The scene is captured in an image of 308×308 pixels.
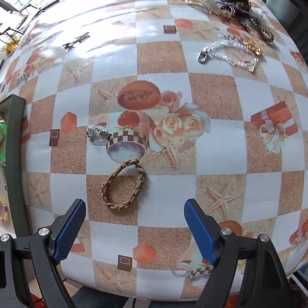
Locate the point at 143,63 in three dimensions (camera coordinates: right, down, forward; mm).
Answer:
(-11, -124, 179)

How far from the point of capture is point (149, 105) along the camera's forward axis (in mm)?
174

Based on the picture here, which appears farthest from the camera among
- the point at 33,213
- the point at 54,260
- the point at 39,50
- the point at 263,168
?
the point at 39,50

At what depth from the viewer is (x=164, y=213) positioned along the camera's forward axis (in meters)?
0.164

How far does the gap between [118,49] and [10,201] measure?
0.995ft

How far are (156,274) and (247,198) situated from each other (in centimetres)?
15.4

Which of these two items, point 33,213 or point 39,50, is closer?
point 33,213

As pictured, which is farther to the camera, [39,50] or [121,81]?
[39,50]

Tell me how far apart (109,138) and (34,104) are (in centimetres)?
17.4

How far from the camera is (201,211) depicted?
0.302 feet

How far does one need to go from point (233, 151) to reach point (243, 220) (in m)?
0.089

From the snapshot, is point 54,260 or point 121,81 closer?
point 54,260

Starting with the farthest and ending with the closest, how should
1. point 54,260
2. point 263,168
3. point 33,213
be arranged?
point 33,213 > point 263,168 > point 54,260

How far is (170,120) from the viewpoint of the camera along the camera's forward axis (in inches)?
6.73

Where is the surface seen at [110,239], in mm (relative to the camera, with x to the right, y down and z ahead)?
(-54, 112, 167)

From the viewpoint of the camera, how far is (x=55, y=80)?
193mm

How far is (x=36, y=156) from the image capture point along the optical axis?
18.7 cm

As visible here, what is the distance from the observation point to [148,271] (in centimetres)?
15.6

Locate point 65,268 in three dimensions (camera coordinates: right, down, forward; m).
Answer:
(-0.143, 0.194, 0.165)

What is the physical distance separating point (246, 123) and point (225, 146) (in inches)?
1.86

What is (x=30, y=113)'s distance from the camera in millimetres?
195

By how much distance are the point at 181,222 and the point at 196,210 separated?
8.1cm

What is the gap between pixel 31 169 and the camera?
186 mm
